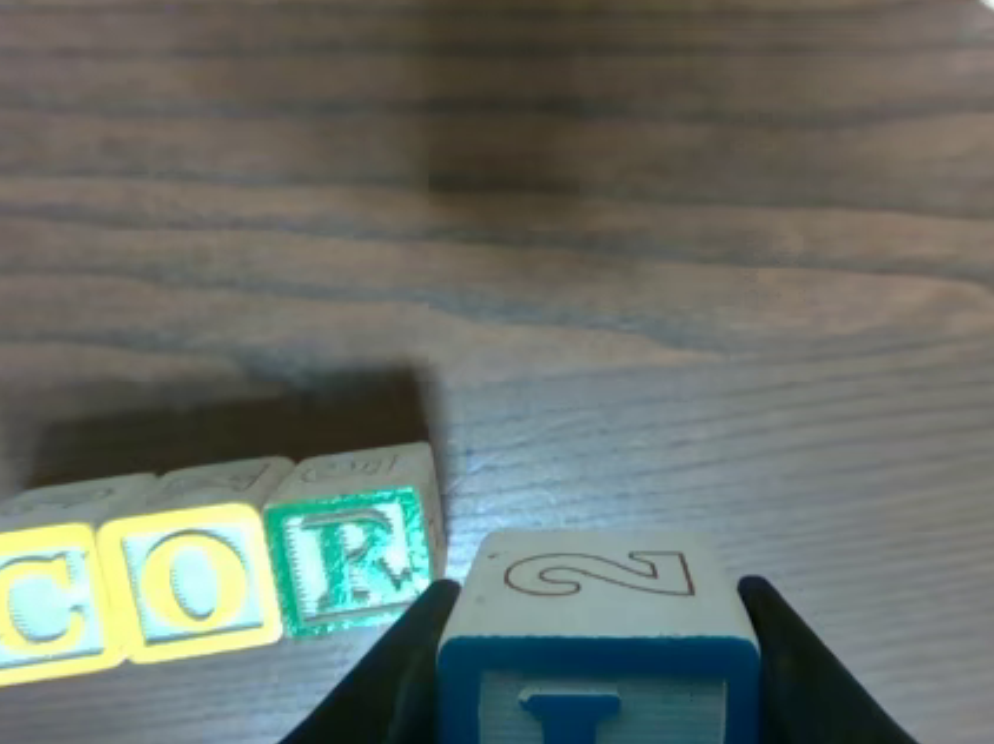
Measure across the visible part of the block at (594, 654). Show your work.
Real size ~ 3.0 cm
Edges: (439, 654), (757, 654)
Apparent size = 757 - 439 = 318 px
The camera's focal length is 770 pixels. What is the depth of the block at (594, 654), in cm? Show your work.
Depth = focal length * real size / apparent size = 770 * 3.0 / 318 = 7.3 cm
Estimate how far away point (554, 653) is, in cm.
7.3
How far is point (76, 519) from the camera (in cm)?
14.4
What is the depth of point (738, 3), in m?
0.17
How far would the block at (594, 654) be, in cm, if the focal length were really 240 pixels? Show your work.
Depth = focal length * real size / apparent size = 240 * 3.0 / 318 = 2.3 cm
